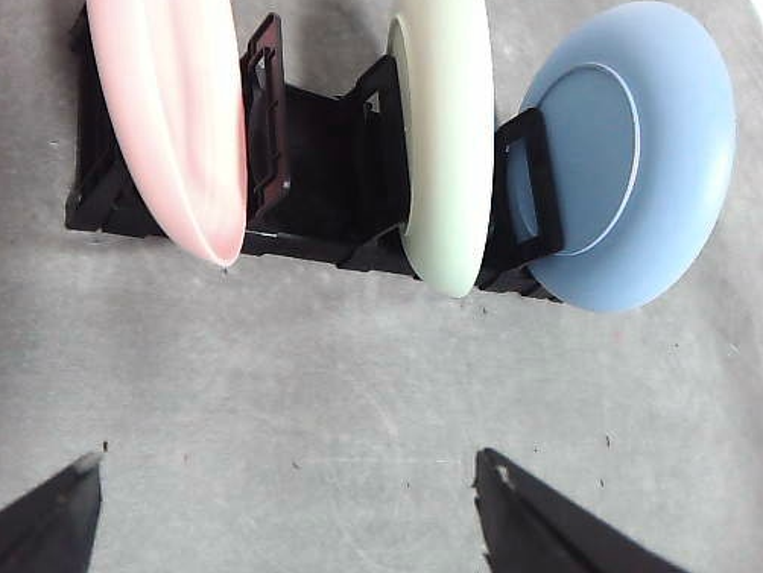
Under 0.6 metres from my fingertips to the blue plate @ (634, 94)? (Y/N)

Y

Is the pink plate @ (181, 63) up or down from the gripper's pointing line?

You'd move up.

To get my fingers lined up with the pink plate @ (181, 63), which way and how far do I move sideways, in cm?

It comes to 5.4 centimetres to the left.

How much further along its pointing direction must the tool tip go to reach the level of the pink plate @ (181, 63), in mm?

Approx. 256 millimetres.

